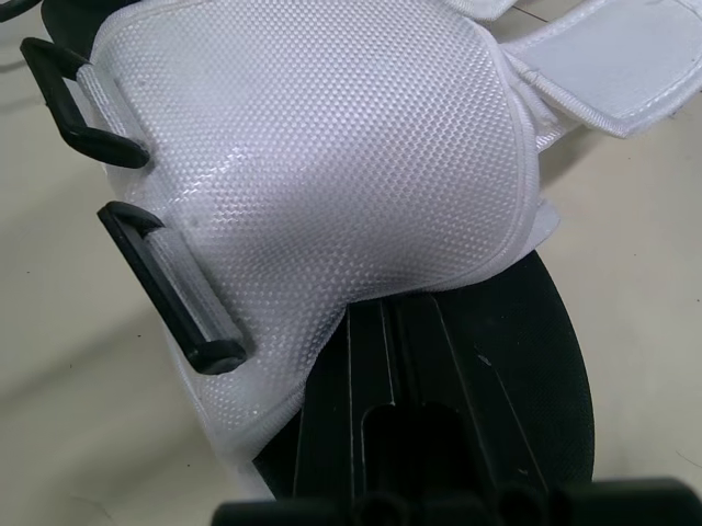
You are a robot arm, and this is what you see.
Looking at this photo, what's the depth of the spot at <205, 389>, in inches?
3.2
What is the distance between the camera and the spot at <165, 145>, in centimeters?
8.4
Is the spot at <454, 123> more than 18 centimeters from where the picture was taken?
No
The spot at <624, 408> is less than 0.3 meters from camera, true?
Yes
